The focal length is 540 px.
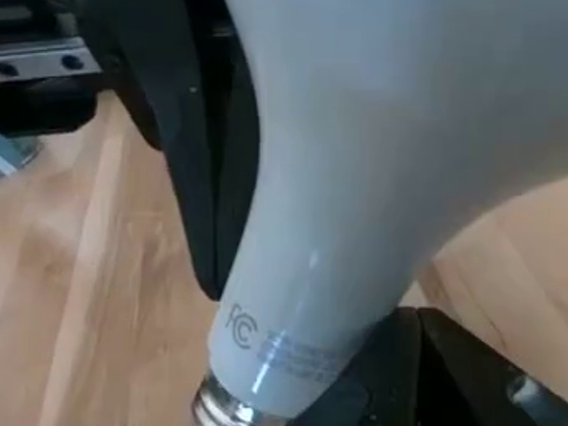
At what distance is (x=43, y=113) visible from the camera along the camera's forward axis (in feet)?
0.648

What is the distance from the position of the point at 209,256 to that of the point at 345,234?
0.043 m

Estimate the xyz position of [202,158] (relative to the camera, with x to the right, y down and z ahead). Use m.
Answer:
(-0.018, -0.012, 0.129)

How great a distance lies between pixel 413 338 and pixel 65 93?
158 mm

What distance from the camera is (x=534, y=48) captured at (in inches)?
2.54

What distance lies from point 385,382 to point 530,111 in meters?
0.042

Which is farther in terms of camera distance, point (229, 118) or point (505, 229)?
point (505, 229)

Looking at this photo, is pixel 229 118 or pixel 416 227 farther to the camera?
pixel 229 118

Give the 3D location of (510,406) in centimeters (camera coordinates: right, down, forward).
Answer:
(2.8, 2.4, 6.1)

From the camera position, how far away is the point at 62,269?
32.9cm

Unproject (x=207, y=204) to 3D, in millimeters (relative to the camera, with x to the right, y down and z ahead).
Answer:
(-16, -2, 124)

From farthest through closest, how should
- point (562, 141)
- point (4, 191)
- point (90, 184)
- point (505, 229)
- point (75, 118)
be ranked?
point (4, 191) > point (90, 184) > point (505, 229) > point (75, 118) > point (562, 141)

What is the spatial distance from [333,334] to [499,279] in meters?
0.138

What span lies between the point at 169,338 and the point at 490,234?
153 millimetres

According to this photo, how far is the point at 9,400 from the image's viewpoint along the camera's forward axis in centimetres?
26.7

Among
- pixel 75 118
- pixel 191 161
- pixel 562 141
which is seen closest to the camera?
pixel 562 141

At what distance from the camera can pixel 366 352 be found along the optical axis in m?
0.081

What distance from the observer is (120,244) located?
0.326 meters

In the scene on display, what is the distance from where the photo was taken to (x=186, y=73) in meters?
0.137

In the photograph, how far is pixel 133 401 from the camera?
0.777 feet

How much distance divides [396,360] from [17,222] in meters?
0.366

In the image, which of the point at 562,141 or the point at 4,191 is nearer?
the point at 562,141

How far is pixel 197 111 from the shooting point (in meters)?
0.133
